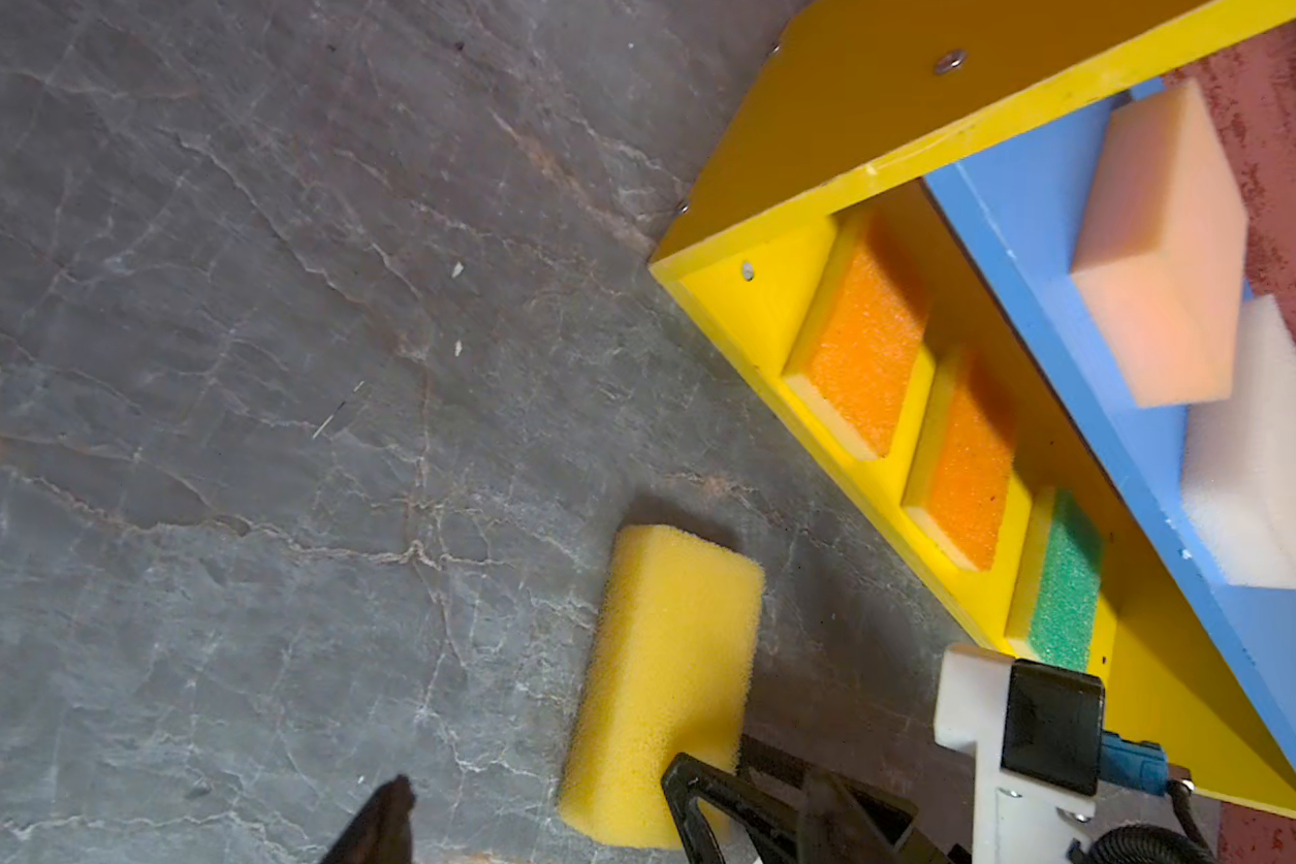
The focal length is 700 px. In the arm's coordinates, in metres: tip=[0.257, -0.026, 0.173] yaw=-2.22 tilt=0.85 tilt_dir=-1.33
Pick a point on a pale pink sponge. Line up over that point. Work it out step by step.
Pale pink sponge: at (1161, 252)
Going straight down, the gripper lands at: (300, 657)
Gap right in the image ≈ 0.227 m
Gap up in the image ≈ 0.124 m
Image right, in the arm's axes = (cos(yaw), sin(yaw)) = (cos(-2.22), sin(-2.22)) = (-0.605, -0.797)
Image up, in the arm's axes = (-sin(yaw), cos(yaw)) = (0.797, -0.605)
Move = gap right × image right + gap up × image up = 0.227 × (-0.605, -0.797) + 0.124 × (0.797, -0.605) = (-0.039, -0.256) m
New position = tip + move = (0.257, -0.026) + (-0.039, -0.256) = (0.218, -0.282) m
Length of the move = √((-0.039)² + (-0.256)²) = 0.259 m
Lined up to begin with (within 0.02 m)? 0.259 ≥ 0.02, so no
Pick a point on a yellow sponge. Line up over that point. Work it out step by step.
Yellow sponge: at (678, 613)
Going straight down, the gripper lands at: (300, 657)
Gap right in the image ≈ 0.139 m
Gap up in the image ≈ 0.007 m
Image right, in the arm's axes = (cos(yaw), sin(yaw)) = (cos(-2.22), sin(-2.22)) = (-0.605, -0.797)
Image up, in the arm's axes = (-sin(yaw), cos(yaw)) = (0.797, -0.605)
Move = gap right × image right + gap up × image up = 0.139 × (-0.605, -0.797) + 0.007 × (0.797, -0.605) = (-0.079, -0.115) m
New position = tip + move = (0.257, -0.026) + (-0.079, -0.115) = (0.178, -0.141) m
Length of the move = √((-0.079)² + (-0.115)²) = 0.140 m
Lined up to begin with (within 0.02 m)? 0.140 ≥ 0.02, so no
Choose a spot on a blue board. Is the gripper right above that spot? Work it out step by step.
Blue board: at (1009, 196)
Going straight down, the gripper lands at: (300, 657)
Gap right in the image ≈ 0.184 m
Gap up in the image ≈ 0.142 m
Image right, in the arm's axes = (cos(yaw), sin(yaw)) = (cos(-2.22), sin(-2.22)) = (-0.605, -0.797)
Image up, in the arm's axes = (-sin(yaw), cos(yaw)) = (0.797, -0.605)
Move = gap right × image right + gap up × image up = 0.184 × (-0.605, -0.797) + 0.142 × (0.797, -0.605) = (0.002, -0.233) m
New position = tip + move = (0.257, -0.026) + (0.002, -0.233) = (0.259, -0.259) m
Length of the move = √(0.002² + (-0.233)²) = 0.233 m
Lined up (within 0.02 m)? 0.233 ≥ 0.02, so no
